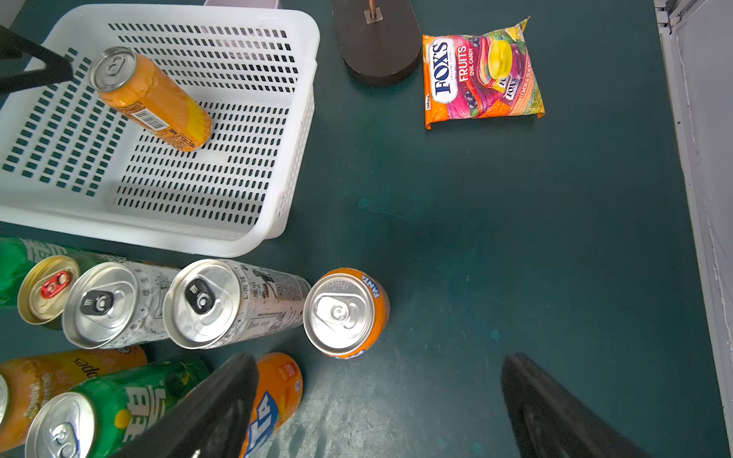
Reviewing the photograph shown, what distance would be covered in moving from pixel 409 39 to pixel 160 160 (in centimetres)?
41.0

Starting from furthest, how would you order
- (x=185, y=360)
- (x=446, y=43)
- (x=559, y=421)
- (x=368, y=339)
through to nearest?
(x=446, y=43)
(x=185, y=360)
(x=368, y=339)
(x=559, y=421)

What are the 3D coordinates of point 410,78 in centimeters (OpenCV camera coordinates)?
(5.7, -20.8, 39.4)

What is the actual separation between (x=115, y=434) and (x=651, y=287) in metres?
0.525

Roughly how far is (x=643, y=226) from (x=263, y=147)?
501 millimetres

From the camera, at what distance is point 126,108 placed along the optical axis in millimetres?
285

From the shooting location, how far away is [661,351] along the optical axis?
271 millimetres

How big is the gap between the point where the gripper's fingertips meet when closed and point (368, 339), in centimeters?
11.3

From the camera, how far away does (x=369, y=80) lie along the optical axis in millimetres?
382

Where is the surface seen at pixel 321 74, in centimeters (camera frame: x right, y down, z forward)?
(-8.2, -22.2, 40.9)

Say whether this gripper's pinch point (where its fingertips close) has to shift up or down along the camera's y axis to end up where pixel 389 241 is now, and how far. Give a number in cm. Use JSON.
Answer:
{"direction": "up", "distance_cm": 3.1}

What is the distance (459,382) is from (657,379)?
0.657 feet

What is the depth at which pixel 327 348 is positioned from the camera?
0.650 ft

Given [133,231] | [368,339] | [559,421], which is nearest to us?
[559,421]

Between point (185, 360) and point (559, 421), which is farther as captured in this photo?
point (185, 360)

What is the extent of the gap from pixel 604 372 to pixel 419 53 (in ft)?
1.431

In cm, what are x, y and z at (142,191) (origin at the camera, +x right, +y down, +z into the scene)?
(-33.3, -4.5, 36.9)

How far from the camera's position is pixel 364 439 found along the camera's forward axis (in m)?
0.271

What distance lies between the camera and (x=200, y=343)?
0.171 metres

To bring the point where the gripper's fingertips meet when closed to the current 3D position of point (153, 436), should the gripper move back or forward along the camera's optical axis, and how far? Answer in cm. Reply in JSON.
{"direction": "back", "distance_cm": 3.0}

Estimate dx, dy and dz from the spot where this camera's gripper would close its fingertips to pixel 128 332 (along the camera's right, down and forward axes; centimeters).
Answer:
(-17.3, 2.0, 8.5)

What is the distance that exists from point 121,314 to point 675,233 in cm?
54.8

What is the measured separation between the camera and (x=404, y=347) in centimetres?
29.2

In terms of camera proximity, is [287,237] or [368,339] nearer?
[368,339]

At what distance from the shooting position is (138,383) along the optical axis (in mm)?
226

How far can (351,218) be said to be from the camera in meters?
0.340

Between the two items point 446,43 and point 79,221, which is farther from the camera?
point 446,43
